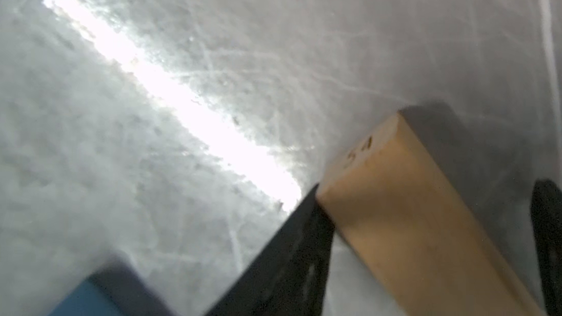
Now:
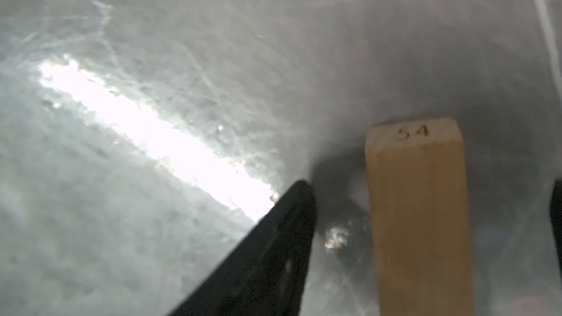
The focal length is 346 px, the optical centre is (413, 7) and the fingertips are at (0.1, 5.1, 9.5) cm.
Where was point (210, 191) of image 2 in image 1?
[172, 103]
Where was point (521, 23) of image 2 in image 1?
out of view
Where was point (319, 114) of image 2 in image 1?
[294, 40]
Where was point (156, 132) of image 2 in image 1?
[126, 34]
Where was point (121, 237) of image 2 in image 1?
[81, 133]
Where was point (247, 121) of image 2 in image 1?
[219, 36]
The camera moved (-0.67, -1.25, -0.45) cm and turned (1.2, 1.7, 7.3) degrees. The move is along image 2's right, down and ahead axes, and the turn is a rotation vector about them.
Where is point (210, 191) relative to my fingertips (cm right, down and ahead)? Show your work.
Match in image 1: (172, 103)
Lens distortion: small, but non-square pixels can throw off triangulation
Depth: about 8.8 cm
Right of the camera: about -5.2 cm
Down from the camera: about 4.4 cm
From the fingertips = (right, down, depth) - fingertips = (-5.2, 4.4, 8.8) - (0.1, 5.1, 9.5) = (-5.3, -0.7, -0.7) cm
Between the fingers? no
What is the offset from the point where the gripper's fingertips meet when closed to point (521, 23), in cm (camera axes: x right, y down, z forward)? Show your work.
Match in image 1: out of view, so can't triangulate
Depth: about 9.4 cm
Right of the camera = (x - centre x) * depth / focal length = (521 - 413) * 9.4 / 346 = 2.9 cm
Down from the camera = (y - centre y) * depth / focal length = (23 - 7) * 9.4 / 346 = 0.4 cm
From the fingertips = (right, down, depth) - fingertips = (2.9, 0.4, 9.4) - (0.1, 5.1, 9.5) = (2.8, -4.7, -0.1) cm
Between the fingers? no
